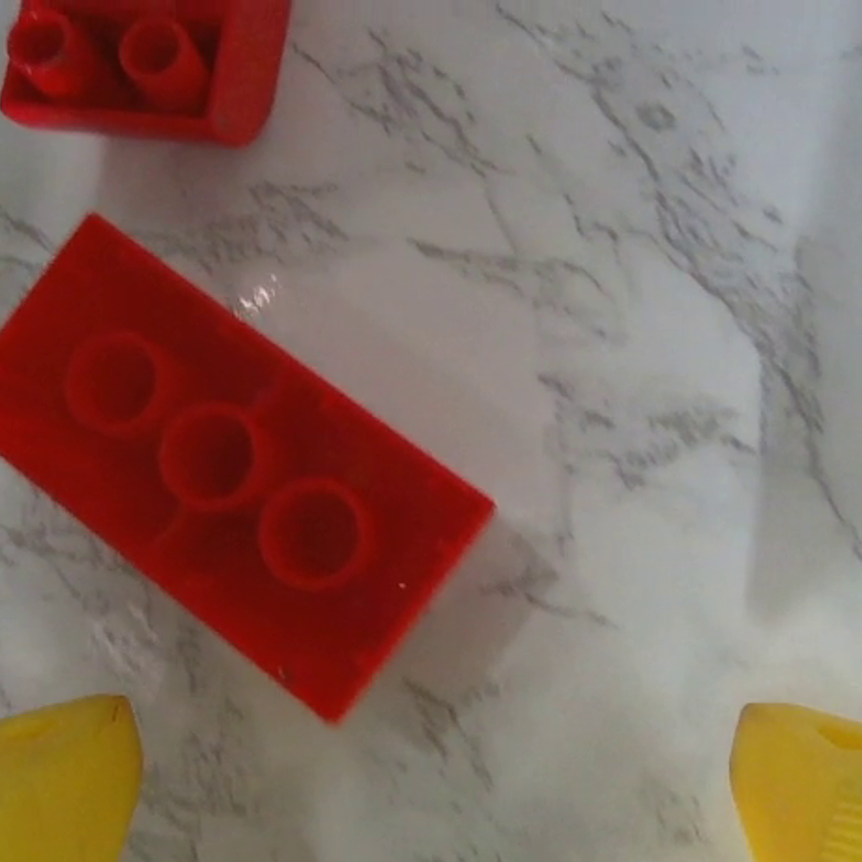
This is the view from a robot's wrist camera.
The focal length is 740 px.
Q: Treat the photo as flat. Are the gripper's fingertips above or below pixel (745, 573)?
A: Below.
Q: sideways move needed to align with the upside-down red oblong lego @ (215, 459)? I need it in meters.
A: Left: 0.028 m.
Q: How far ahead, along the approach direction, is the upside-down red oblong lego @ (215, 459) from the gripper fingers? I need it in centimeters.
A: 1.4 cm.
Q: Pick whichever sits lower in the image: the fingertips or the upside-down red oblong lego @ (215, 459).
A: The fingertips.
